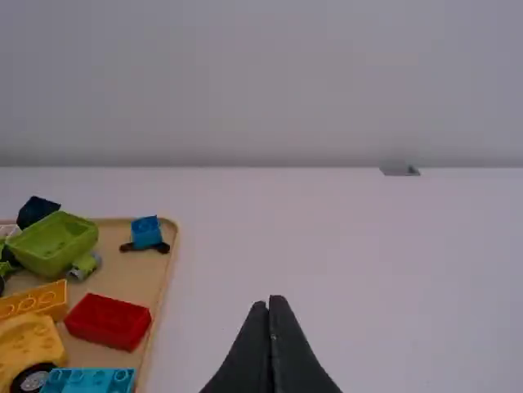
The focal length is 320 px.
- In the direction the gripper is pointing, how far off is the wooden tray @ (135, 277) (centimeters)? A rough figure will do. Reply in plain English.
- The gripper's remaining advance to be level with the wooden tray @ (135, 277) is 20 cm.
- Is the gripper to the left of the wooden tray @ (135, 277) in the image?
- No
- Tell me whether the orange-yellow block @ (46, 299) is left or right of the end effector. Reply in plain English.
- With respect to the fingers, the orange-yellow block @ (46, 299) is located on the left.
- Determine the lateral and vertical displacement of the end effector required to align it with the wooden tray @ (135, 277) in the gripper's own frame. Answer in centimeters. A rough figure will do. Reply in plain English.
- In the gripper's own frame, pointing the fingers straight at the wooden tray @ (135, 277) calls for a shift of 14 cm to the left and 15 cm down.
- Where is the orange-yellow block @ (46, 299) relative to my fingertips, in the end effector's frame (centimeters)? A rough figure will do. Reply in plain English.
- The hand-frame displacement from the fingertips to the orange-yellow block @ (46, 299) is 21 cm to the left, 14 cm down and 16 cm forward.
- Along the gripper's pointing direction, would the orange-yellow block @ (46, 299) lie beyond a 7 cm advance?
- Yes
